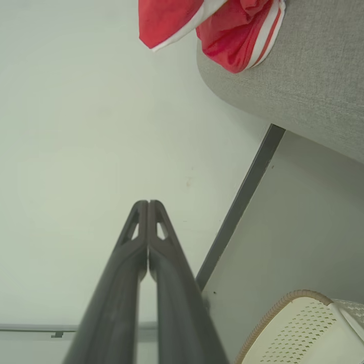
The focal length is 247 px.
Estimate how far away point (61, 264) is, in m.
0.738
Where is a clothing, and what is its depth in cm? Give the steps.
Position in the image: (229, 30)
Edge pixels: (138, 37), (275, 37)
Apparent span = 275 - 138 = 137 px
Real span ~ 12.5 cm
Distance = focal length * real span / apparent span = 247 * 12.5 / 137 = 22.5 cm
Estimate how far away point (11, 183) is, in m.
0.582
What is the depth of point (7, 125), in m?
0.514
